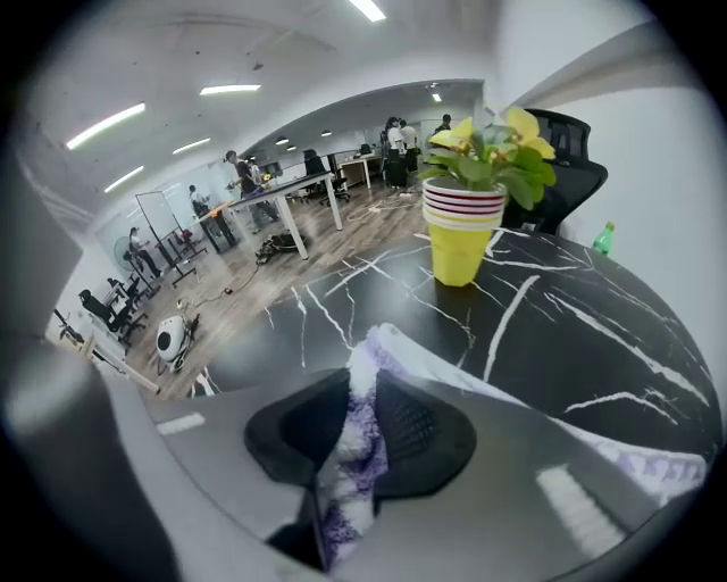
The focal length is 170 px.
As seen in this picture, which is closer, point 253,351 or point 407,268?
point 253,351

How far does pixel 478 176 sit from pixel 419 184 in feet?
13.887

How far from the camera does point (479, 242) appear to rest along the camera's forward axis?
13.6 cm

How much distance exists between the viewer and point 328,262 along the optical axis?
5.440ft

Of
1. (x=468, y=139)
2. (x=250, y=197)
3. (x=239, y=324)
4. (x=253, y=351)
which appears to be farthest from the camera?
(x=250, y=197)

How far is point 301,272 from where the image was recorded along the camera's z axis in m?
1.612

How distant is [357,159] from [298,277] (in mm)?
3553

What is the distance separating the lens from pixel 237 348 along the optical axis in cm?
16.7

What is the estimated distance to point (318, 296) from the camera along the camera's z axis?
8.31 inches

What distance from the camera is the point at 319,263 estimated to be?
1.668 m

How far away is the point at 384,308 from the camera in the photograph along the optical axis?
0.178 metres

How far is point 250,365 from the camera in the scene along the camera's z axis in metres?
0.149

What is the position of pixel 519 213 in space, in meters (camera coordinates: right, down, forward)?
(0.725, -0.347, 0.624)

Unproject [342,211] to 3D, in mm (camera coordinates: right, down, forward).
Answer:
(-439, -1269, 2795)

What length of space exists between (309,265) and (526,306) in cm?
172.3

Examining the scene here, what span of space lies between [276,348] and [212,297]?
2.252m

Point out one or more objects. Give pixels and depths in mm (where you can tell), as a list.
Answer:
- yellow cup (464, 233): 130 mm
- small green bottle (604, 238)

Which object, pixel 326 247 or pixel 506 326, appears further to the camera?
pixel 326 247
